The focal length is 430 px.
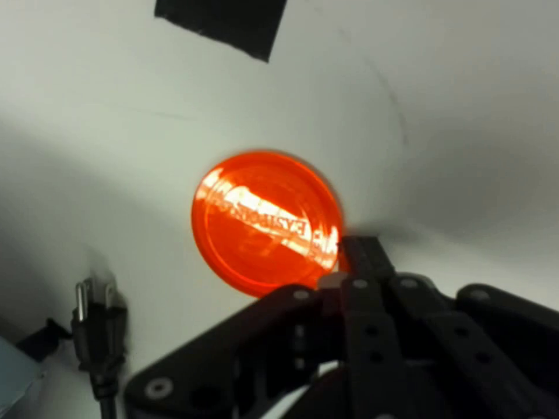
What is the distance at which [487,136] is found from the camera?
149 millimetres

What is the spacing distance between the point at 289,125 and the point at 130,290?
0.122m

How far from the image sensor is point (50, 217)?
0.222 meters

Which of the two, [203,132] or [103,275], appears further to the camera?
[103,275]

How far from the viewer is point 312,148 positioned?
0.169 metres

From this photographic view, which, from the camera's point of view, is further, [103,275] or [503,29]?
[103,275]

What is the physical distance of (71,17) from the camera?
18.1cm

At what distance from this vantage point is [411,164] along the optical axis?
0.524 feet

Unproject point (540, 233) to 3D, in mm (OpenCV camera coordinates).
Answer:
(94, 9, 154)

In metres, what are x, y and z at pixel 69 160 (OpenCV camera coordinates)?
(-0.101, -0.023, 0.206)

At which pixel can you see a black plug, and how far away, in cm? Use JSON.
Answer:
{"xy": [102, 331], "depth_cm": 21.0}

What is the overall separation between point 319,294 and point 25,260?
0.188 m

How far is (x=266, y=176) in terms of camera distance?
0.176m

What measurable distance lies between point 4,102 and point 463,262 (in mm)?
220

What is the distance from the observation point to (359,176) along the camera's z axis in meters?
0.167

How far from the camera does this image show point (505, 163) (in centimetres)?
15.0

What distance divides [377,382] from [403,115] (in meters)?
0.103

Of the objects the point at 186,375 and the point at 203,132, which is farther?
the point at 203,132
